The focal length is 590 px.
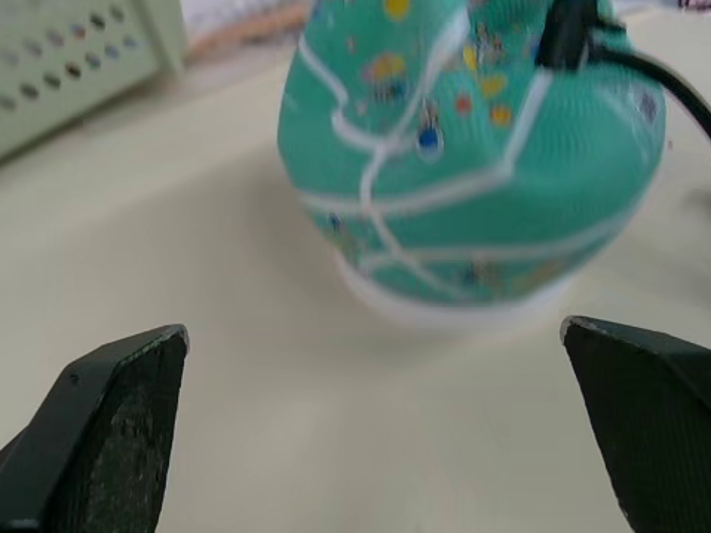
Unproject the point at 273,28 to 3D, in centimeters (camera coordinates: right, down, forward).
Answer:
(-7.8, -22.7, 56.4)

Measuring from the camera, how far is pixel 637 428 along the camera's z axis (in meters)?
0.082

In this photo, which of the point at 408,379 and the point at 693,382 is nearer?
the point at 693,382

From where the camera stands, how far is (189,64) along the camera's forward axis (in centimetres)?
51.8

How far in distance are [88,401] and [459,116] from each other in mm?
130

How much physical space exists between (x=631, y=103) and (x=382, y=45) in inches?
3.50

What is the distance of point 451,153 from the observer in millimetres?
165

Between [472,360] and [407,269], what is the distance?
0.188 feet

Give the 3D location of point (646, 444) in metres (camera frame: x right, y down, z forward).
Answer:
(0.039, 0.024, 0.080)

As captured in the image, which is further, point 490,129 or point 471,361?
point 471,361

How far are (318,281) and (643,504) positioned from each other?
0.198 metres

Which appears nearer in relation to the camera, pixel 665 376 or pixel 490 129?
pixel 665 376

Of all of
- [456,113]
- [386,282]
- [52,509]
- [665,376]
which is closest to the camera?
[52,509]

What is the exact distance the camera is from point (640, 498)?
82mm

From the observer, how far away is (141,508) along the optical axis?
0.247ft

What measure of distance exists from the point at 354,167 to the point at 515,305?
0.363 feet

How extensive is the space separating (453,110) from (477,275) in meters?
0.055

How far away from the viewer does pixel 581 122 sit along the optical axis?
18.7 cm

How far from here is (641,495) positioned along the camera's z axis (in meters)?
0.081

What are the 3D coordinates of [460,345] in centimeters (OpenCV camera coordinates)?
(4.2, 3.2, 24.0)

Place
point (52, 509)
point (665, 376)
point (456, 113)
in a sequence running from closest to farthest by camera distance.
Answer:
point (52, 509), point (665, 376), point (456, 113)

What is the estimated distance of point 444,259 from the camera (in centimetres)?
18.8

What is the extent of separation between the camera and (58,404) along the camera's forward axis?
64mm
